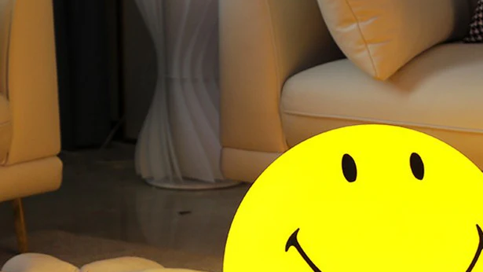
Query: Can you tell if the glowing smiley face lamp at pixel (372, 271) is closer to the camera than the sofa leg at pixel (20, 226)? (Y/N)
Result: Y
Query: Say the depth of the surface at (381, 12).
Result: It's roughly 123.8 in from the lens.
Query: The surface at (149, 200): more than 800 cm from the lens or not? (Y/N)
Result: N
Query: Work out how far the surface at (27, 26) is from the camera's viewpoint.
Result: Approximately 126.6 in.
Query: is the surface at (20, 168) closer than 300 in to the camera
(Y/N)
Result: Y
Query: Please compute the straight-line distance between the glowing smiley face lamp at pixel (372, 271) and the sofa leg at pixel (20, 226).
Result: Straight line: 54.1 in.
